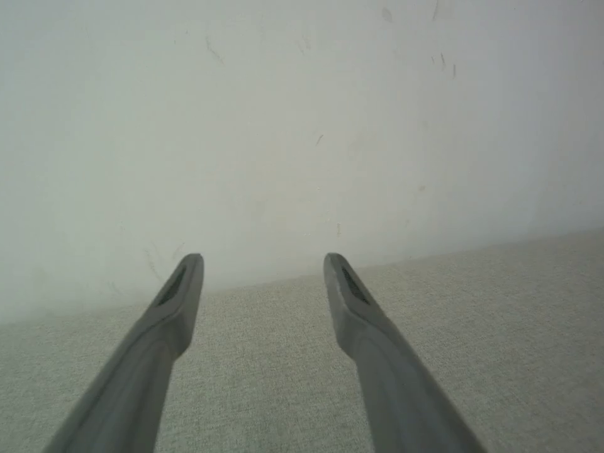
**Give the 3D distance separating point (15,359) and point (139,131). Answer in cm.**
It's about 25.1 cm.

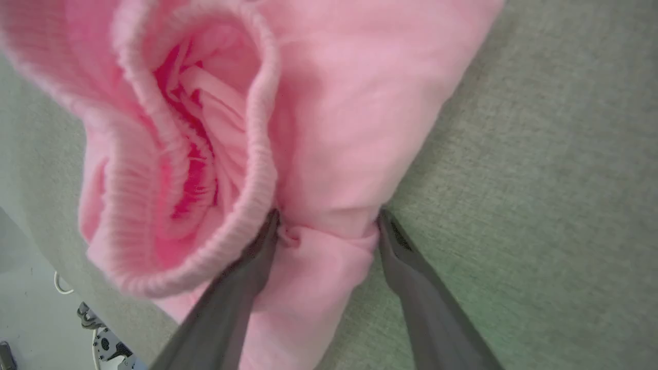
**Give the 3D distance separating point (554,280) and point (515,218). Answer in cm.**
It's about 2.5 cm.

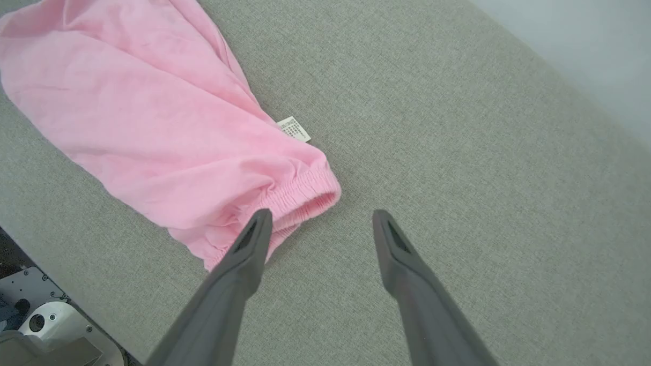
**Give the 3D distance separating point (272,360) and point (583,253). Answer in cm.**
It's about 29.8 cm.

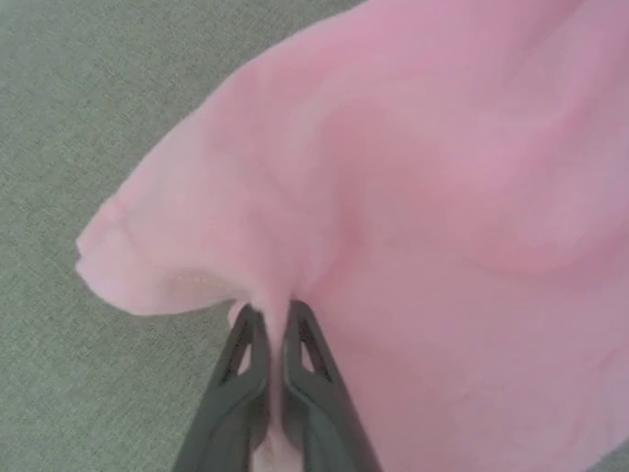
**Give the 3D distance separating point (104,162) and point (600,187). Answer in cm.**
It's about 20.4 cm.

